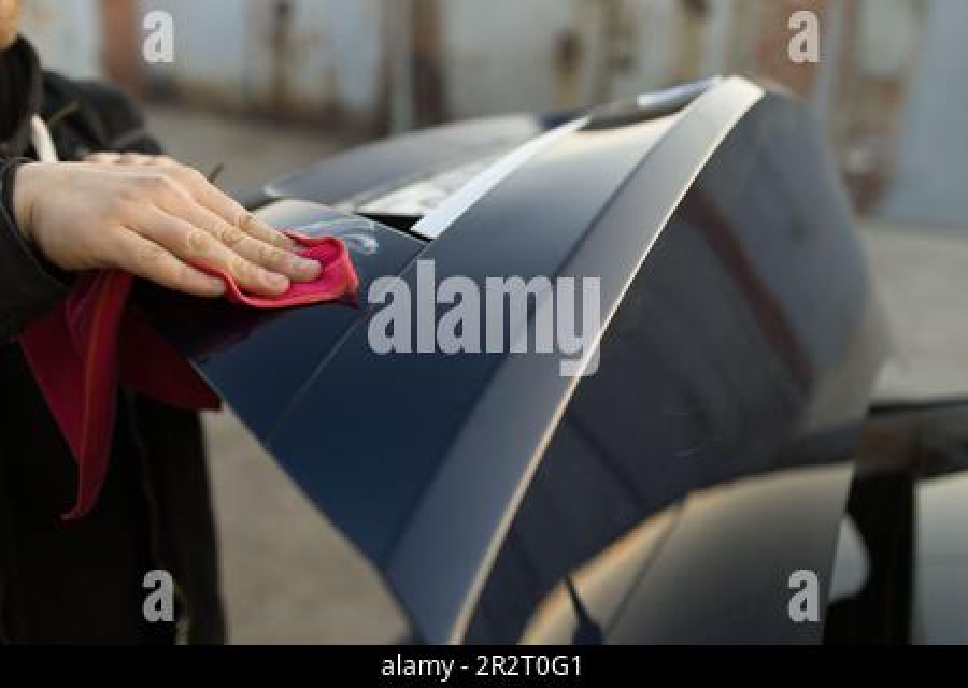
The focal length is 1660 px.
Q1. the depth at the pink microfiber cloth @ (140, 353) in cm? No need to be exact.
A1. around 118cm

